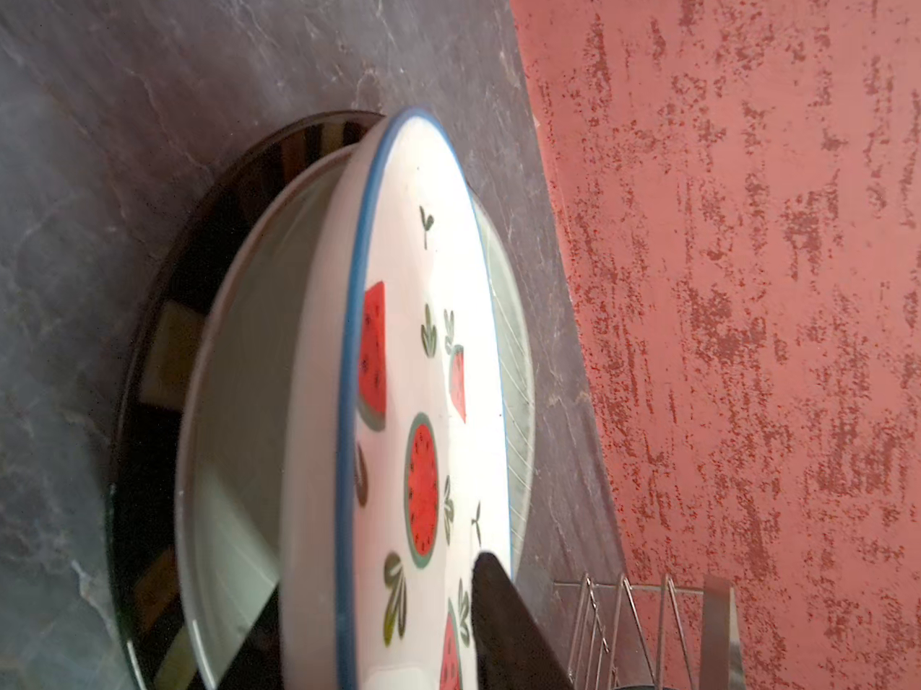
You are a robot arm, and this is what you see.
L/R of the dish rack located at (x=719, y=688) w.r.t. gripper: Right
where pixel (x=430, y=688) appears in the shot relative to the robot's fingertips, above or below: Below
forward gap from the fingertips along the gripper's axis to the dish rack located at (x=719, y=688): 8.4 cm
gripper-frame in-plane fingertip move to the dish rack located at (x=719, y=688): 17.7 cm to the right, 20.2 cm down
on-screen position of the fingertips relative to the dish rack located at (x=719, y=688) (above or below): Above
